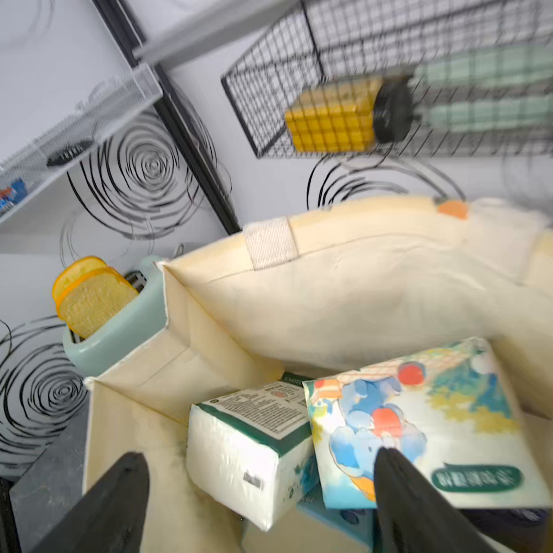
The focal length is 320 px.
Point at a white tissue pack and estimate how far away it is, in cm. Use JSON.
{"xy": [251, 464], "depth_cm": 22.1}
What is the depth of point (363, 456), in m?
0.22
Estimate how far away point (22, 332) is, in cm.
62.7
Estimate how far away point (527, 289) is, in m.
0.18
